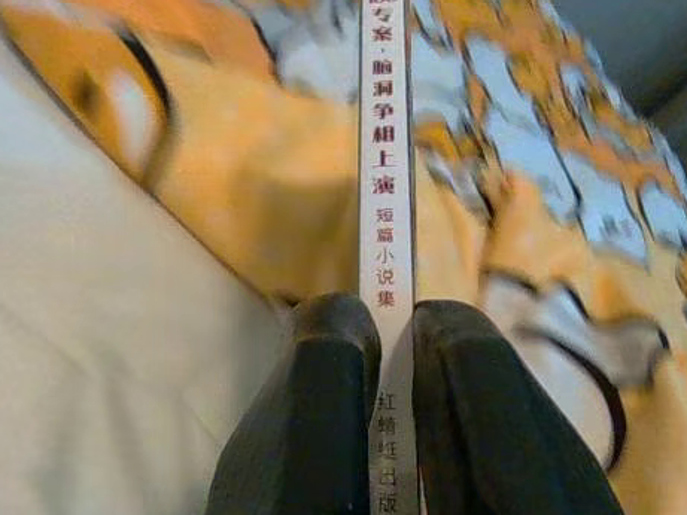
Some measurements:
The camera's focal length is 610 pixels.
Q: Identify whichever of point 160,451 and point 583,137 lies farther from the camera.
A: point 583,137
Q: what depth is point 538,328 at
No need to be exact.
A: approximately 11 in
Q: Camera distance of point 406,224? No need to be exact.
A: approximately 4 in
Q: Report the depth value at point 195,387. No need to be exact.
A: approximately 9 in
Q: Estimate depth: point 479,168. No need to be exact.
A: approximately 15 in
